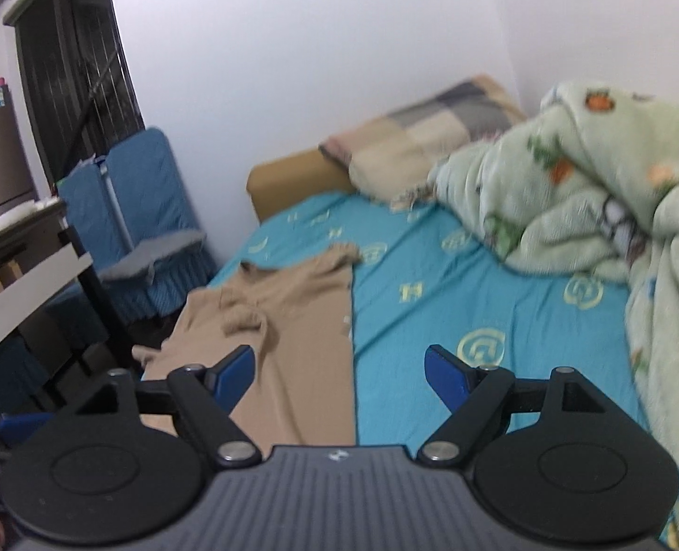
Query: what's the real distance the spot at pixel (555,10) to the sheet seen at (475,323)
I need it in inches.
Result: 36.7 inches.
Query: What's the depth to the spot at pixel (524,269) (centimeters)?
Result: 48.3 centimeters.
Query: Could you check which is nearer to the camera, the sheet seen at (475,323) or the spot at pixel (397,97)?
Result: The sheet seen at (475,323).
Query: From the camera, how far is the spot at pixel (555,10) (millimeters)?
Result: 618 millimeters.
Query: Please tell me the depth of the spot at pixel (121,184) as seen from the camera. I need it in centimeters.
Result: 135.4 centimeters.
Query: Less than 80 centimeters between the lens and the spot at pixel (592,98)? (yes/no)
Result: Yes.
